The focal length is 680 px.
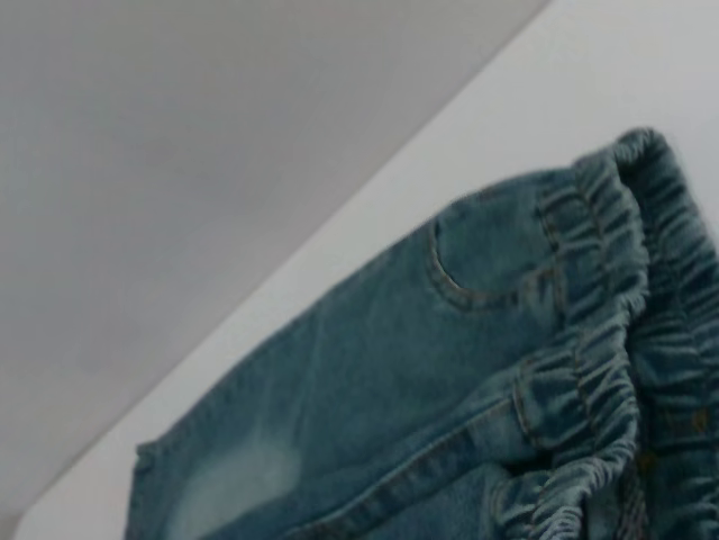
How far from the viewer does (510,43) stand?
0.427m

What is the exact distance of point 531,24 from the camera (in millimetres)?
417

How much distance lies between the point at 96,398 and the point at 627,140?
576 mm

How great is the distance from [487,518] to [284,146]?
0.956 ft

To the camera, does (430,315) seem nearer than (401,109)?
Yes

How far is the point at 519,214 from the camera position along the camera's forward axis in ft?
1.054

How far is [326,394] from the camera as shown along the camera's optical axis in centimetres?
40.1

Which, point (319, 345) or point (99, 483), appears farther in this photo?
point (99, 483)

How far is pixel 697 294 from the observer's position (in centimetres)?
23.8

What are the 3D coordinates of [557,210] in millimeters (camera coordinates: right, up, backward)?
(84, 25, -300)

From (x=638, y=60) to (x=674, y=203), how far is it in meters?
0.098

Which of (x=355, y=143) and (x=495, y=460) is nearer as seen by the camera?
(x=495, y=460)

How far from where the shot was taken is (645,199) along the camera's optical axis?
27.4cm

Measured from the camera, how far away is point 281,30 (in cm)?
39.8

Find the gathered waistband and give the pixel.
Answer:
(607, 336)

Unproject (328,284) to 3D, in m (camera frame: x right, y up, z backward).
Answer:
(-0.027, -0.011, -0.480)

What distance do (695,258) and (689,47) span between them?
0.371ft

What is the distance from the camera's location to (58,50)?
15.50 inches
